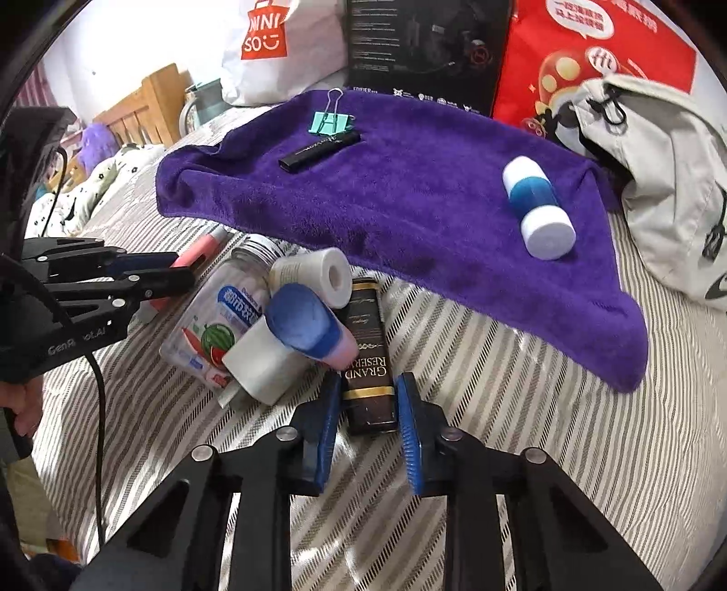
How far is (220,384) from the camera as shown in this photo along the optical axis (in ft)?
0.37

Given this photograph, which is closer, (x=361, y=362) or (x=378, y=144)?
(x=361, y=362)

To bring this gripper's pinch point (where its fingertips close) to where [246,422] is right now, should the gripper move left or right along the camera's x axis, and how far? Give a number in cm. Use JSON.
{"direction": "left", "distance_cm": 6.0}

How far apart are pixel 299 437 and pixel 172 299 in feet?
0.47

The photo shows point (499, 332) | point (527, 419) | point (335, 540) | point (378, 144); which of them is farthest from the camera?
point (378, 144)

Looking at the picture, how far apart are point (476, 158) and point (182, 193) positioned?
267mm

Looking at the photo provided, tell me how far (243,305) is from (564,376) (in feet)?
0.56

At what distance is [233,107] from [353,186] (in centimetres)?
40.0

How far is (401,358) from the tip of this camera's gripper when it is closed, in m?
0.02

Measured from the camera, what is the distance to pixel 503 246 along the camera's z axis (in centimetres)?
16.5

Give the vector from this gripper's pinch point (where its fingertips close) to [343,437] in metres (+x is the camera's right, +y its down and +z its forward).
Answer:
(-0.013, 0.020, -0.015)

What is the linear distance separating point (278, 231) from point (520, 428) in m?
0.18

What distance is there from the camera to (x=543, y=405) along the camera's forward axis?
11.8 cm

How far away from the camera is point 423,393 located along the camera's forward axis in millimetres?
125

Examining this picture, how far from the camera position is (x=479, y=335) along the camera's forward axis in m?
0.14

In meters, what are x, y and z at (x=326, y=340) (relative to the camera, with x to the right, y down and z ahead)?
(-0.015, 0.011, 0.097)

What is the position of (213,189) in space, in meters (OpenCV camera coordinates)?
(-0.114, -0.087, 0.167)

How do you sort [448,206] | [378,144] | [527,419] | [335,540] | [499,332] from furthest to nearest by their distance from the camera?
[378,144] > [448,206] > [499,332] > [527,419] > [335,540]

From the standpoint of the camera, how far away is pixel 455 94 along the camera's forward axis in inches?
10.51

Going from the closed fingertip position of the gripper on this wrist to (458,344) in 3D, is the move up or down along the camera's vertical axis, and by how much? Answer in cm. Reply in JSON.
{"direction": "up", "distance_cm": 1.9}

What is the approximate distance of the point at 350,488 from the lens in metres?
0.10

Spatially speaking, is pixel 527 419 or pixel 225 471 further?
pixel 527 419

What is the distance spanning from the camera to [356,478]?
0.10 m

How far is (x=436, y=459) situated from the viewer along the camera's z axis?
0.07 m

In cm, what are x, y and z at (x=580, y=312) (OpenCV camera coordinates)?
(9.8, 0.1, 10.3)

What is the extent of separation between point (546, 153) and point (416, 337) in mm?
234

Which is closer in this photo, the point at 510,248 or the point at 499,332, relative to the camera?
the point at 499,332
